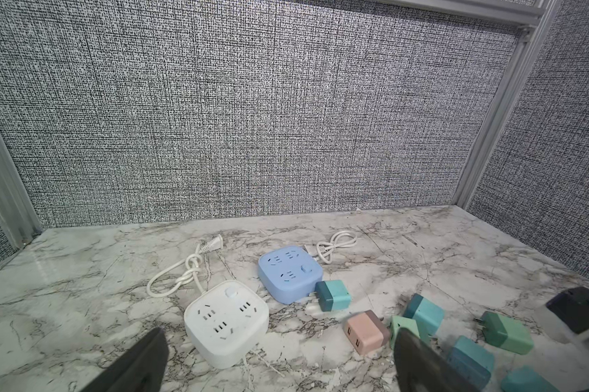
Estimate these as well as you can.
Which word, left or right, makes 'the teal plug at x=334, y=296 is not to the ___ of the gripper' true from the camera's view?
left
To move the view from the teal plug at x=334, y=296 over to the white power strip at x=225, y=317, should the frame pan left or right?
left
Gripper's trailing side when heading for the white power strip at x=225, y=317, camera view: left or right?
right
